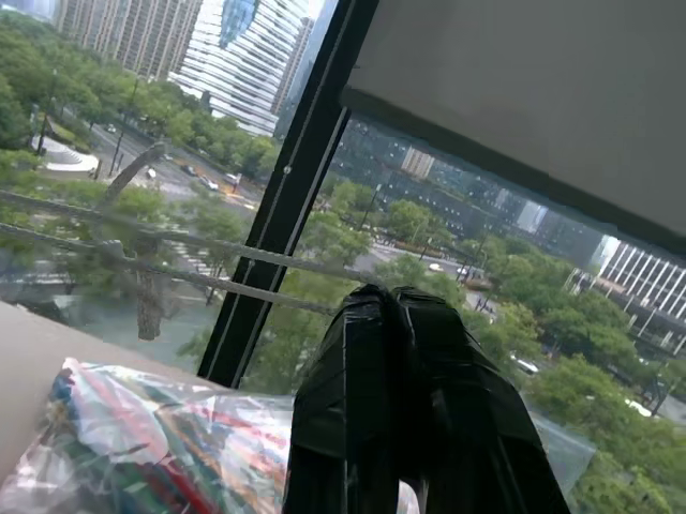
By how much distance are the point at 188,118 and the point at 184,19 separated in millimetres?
191

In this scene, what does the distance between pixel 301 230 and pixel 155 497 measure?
0.620 metres

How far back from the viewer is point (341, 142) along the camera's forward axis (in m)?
0.851

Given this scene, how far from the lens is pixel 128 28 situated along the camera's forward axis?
0.855m

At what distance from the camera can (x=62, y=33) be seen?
87.0 cm

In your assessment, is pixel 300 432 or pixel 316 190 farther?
pixel 316 190

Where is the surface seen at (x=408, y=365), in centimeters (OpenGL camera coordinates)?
(1.2, -1.8, -7.0)

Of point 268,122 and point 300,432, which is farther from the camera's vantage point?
point 268,122

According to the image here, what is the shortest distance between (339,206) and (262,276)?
0.217 m

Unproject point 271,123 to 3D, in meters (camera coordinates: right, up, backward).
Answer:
(-0.137, 0.275, -0.864)

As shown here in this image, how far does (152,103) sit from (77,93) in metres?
0.170

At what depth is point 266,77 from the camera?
2.782 ft

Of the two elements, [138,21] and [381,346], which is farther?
[138,21]

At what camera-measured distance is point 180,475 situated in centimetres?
32.3

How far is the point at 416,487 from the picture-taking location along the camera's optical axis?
0.066 meters

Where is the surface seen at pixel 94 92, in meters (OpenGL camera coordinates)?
(-0.520, 0.353, -0.890)

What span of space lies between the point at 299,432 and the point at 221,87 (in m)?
0.915

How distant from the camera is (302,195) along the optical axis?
0.842m

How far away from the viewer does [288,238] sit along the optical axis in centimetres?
86.5

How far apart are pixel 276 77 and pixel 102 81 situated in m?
0.378

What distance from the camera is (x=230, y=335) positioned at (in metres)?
0.918
